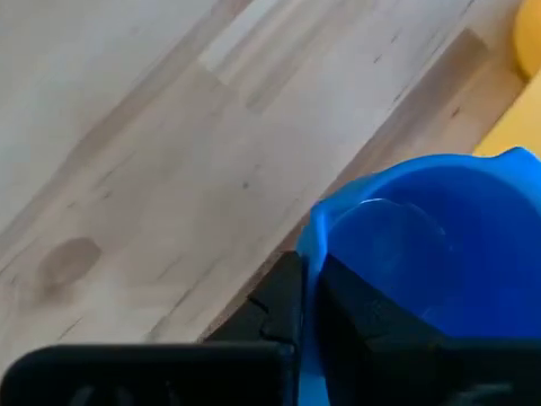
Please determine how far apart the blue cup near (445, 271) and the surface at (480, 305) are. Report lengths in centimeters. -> approximately 1.5 centimeters
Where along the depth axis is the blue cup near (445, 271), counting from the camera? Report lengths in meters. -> approximately 0.129 meters
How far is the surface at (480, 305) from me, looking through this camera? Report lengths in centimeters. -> approximately 11.9 centimeters
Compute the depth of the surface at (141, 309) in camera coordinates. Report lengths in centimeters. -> approximately 16.4 centimeters
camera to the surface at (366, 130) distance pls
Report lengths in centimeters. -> approximately 18.2 centimeters
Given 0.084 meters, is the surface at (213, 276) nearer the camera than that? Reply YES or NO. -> NO
